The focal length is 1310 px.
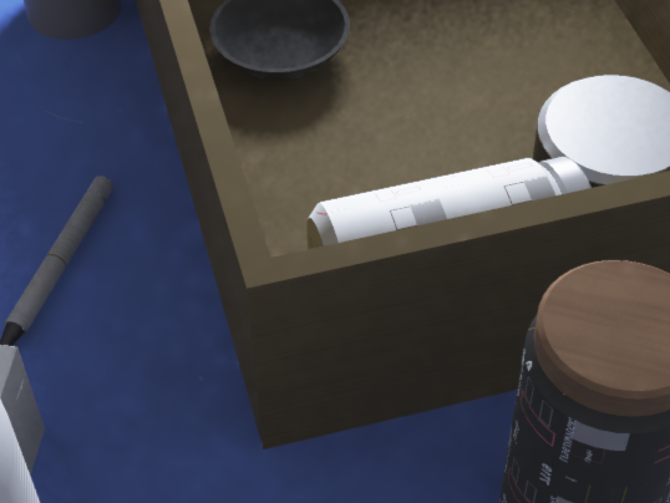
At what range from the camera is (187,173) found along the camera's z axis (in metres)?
0.72

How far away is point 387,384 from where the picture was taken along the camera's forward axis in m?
0.60

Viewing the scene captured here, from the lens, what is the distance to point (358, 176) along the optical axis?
0.73 meters

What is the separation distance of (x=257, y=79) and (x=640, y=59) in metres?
0.23

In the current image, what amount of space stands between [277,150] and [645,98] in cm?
20.4

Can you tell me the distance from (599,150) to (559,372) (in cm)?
24.4

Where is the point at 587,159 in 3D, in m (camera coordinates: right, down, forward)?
(0.131, -0.047, 0.687)

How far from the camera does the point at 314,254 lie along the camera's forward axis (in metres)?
0.54

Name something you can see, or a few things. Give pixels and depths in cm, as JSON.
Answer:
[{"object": "can", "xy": [617, 128], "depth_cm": 70.1}, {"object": "marker", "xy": [56, 260], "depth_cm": 68.2}, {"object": "bowl", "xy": [279, 29], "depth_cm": 80.8}, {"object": "jar", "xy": [603, 417], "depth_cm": 47.7}]

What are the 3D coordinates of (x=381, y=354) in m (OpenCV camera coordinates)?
(0.021, 0.046, 0.586)

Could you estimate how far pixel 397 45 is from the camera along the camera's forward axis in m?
0.80

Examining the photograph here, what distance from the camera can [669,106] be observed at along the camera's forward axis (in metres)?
0.71

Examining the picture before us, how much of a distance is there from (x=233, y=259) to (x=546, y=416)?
0.15m

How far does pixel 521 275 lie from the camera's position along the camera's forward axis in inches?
22.46

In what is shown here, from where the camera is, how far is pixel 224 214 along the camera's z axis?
0.55 m
